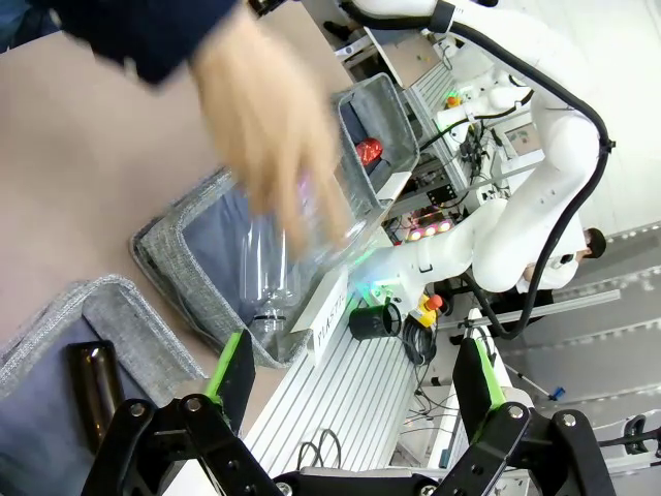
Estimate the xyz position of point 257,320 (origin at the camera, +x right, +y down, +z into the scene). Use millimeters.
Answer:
(-100, 93, 505)

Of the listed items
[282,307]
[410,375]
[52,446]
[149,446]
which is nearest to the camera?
[149,446]

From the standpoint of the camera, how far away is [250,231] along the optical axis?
538 mm

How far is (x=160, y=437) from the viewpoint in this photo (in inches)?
3.38

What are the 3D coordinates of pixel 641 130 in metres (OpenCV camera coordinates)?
(2.368, -0.934, 2.023)

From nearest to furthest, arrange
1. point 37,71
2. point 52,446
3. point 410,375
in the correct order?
point 52,446
point 37,71
point 410,375

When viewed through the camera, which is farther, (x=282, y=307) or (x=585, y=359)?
(x=585, y=359)

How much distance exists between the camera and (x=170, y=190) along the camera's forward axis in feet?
1.50

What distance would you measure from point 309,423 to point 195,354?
1.270 feet

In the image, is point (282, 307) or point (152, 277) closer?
point (152, 277)

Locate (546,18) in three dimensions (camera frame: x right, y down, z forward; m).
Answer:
(1.531, -1.666, 1.958)

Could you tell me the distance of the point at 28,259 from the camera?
0.30 m

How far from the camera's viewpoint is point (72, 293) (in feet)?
0.91

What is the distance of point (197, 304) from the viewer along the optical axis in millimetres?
388

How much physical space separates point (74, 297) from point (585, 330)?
3153 millimetres

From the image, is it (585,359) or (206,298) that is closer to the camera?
(206,298)

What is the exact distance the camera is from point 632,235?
2.57 metres

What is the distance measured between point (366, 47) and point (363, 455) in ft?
5.45

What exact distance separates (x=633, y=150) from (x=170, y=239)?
125.79 inches

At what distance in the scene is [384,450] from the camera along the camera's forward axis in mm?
887

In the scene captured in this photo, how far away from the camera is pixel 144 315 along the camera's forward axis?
30.9 cm

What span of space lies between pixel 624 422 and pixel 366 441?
107.4 centimetres

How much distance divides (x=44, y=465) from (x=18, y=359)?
0.15m
